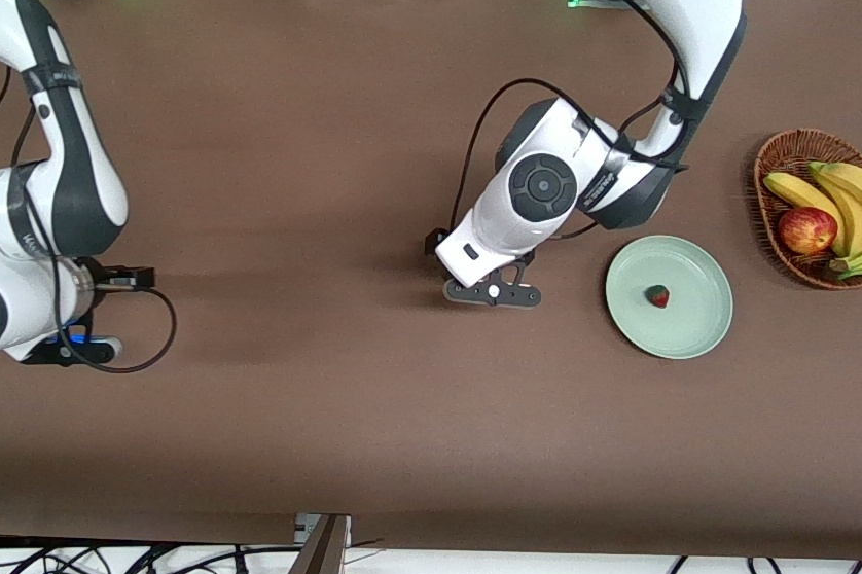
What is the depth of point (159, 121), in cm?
117.3
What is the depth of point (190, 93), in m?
1.189
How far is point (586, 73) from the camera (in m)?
1.200
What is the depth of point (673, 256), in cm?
108.5
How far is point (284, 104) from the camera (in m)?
1.183
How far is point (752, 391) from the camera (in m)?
1.028
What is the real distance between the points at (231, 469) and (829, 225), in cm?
97.6
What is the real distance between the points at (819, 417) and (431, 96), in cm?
78.6
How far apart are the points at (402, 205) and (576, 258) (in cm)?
29.5
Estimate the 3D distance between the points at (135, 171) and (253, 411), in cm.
45.1
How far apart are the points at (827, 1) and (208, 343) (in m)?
1.288
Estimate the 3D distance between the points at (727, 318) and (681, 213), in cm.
18.3
